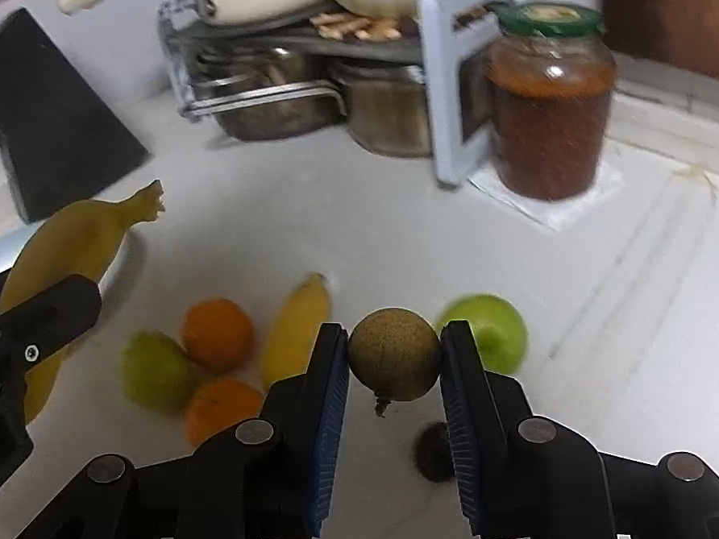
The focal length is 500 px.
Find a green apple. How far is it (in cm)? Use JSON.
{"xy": [495, 329], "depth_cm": 23.9}
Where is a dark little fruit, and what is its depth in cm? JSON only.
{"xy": [434, 450], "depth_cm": 21.0}
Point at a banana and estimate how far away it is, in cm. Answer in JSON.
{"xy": [295, 325], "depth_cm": 28.5}
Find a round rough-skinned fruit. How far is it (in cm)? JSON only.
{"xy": [394, 354], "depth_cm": 10.8}
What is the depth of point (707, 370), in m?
0.237
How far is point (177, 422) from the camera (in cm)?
25.5
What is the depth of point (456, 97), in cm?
36.5
